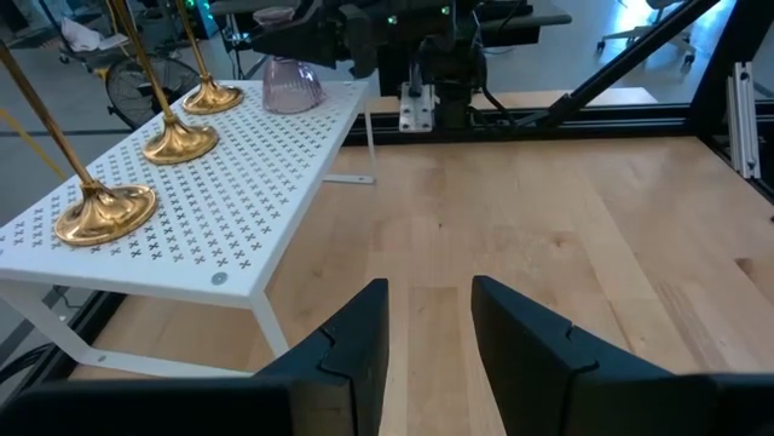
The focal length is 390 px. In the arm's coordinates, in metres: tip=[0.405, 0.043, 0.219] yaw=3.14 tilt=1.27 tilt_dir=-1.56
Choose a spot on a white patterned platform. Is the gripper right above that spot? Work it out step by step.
White patterned platform: pixel (200, 256)
Where the gripper would land: below the picture
Error right in the picture ≈ -0.137 m
Error up in the picture ≈ 0.110 m
Picture right, in the arm's axes = (cos(yaw), sin(yaw)) = (cos(3.14), sin(3.14)) = (-1.000, 0.002)
Picture up, in the arm's axes = (-sin(yaw), cos(yaw)) = (-0.002, -1.000)
Move = error right * picture right + error up * picture up = -0.137 * (-1.000, 0.002) + 0.110 * (-0.002, -1.000) = (0.137, -0.110) m
Goal = tip + move = (0.405, 0.043) + (0.137, -0.110) = (0.542, -0.067) m
Length of the move = sqrt(0.137^2 + (-0.110)^2) = 0.176 m
Lined up (within 0.02 m)? 0.176 >= 0.02, so no
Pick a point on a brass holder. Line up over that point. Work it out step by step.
Brass holder: pixel (111, 211)
Where the gripper would land: below the picture
Error right in the picture ≈ -0.211 m
Error up in the picture ≈ 0.147 m
Picture right, in the arm's axes = (cos(yaw), sin(yaw)) = (cos(3.14), sin(3.14)) = (-1.000, 0.002)
Picture up, in the arm's axes = (-sin(yaw), cos(yaw)) = (-0.002, -1.000)
Move = error right * picture right + error up * picture up = -0.211 * (-1.000, 0.002) + 0.147 * (-0.002, -1.000) = (0.211, -0.147) m
Goal = tip + move = (0.405, 0.043) + (0.211, -0.147) = (0.616, -0.104) m
Length of the move = sqrt(0.211^2 + (-0.147)^2) = 0.257 m
Already lined up (within 0.02 m)? 0.257 >= 0.02, so no
